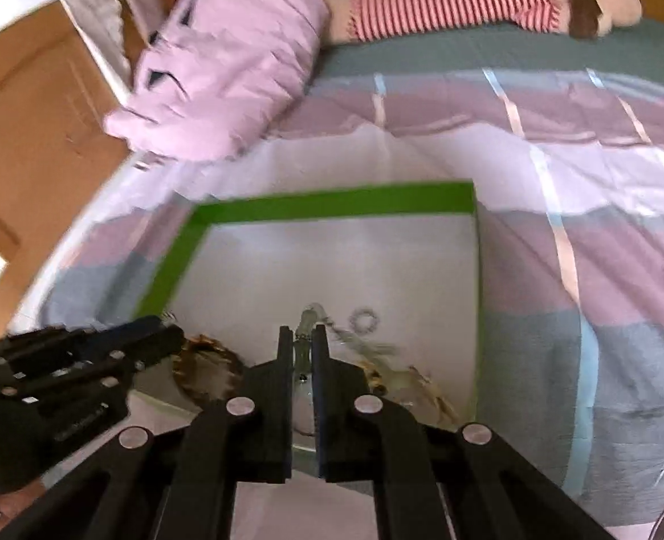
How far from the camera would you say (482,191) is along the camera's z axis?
0.34m

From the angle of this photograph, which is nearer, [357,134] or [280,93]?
[357,134]

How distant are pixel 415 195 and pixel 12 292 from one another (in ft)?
2.17

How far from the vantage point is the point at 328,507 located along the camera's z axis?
0.20m

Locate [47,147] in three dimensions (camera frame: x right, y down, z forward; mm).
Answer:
(-537, -226, 473)

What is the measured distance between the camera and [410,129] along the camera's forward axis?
43.5cm

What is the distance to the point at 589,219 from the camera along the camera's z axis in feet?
0.86

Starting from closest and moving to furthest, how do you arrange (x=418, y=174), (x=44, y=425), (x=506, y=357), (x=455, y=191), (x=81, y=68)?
(x=44, y=425)
(x=506, y=357)
(x=455, y=191)
(x=418, y=174)
(x=81, y=68)

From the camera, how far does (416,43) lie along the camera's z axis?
0.66 meters

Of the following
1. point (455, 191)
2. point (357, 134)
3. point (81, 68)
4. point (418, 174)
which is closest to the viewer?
point (455, 191)

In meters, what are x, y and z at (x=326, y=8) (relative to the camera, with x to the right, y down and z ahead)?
(-0.001, -0.604, 0.653)

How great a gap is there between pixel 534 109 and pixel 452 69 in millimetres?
203

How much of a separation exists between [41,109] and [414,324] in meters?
0.72

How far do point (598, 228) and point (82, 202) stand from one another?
820 millimetres

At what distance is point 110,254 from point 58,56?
44.5 centimetres

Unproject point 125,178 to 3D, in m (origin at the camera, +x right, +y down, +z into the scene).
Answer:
(-0.446, -0.195, 0.647)

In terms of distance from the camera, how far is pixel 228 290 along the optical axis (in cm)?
35.6

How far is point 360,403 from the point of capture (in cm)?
8.2

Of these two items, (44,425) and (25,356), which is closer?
(44,425)

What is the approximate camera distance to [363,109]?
1.659 ft

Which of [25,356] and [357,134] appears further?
[357,134]

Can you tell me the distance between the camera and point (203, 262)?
14.07 inches

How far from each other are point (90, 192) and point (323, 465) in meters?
0.74
